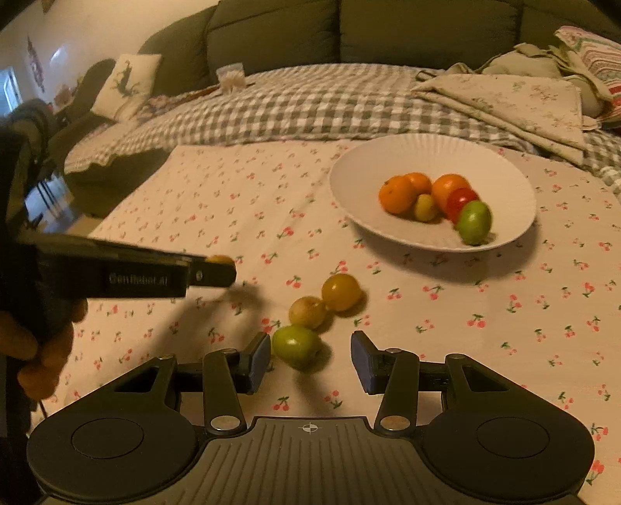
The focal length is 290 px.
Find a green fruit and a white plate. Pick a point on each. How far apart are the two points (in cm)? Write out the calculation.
Green fruit: at (297, 346), depth: about 18.5 cm
White plate: at (504, 171), depth: about 25.7 cm
Difference in the image plane: about 27.5 cm
Depth difference = 25.7 - 18.5 = 7.2 cm
Straight-line distance = sqrt(difference in the image plane^2 + depth difference^2) = sqrt(27.5^2 + 7.2^2) = 28.4 cm
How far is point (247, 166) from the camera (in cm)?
43.8
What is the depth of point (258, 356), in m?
0.110
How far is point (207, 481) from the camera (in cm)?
3.9
